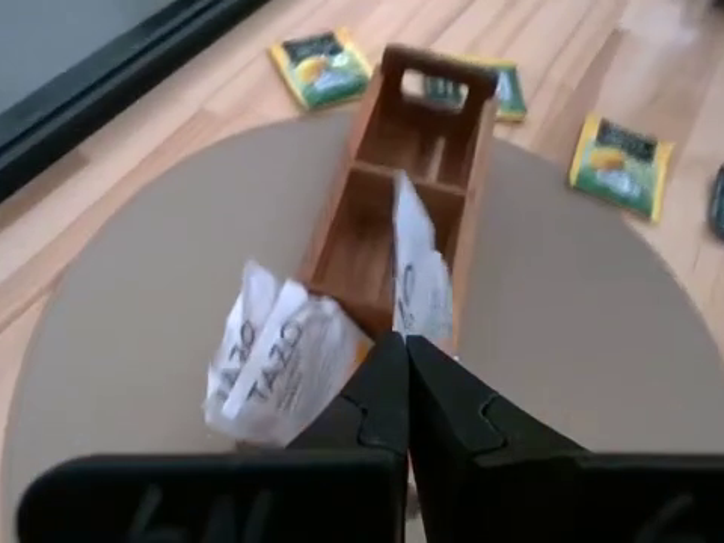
(1) What's the 3D distance pixel (325, 344) to pixel (563, 383)?
1. 234 mm 2. 379 mm 3. 144 mm
Solution: 3
(2) Looking at this photo, what's the depth of pixel (462, 133)?
1. 208 mm 2. 465 mm 3. 695 mm 4. 311 mm
Solution: 4
(3) Pick the nearer of pixel (183, 362) and pixel (82, 210).
1. pixel (183, 362) 2. pixel (82, 210)
Solution: 1
(4) Depth estimate for pixel (665, 325), please.
1. 290 mm 2. 142 mm
Solution: 1
(5) What depth does the camera see pixel (325, 344) at?
1. 422 mm 2. 201 mm
Solution: 2
(6) Which sits further from the lens, pixel (670, 110) or pixel (563, 383)?
1. pixel (670, 110) 2. pixel (563, 383)
Solution: 1
(7) What is the distance between pixel (665, 325) and pixel (82, 210), measured point to point?
1. 354 mm 2. 1233 mm 3. 661 mm
Solution: 1
(8) Estimate the real-world distance between pixel (670, 110) and pixel (183, 362).
1. 401 mm 2. 257 mm 3. 105 mm 4. 164 mm
Solution: 1
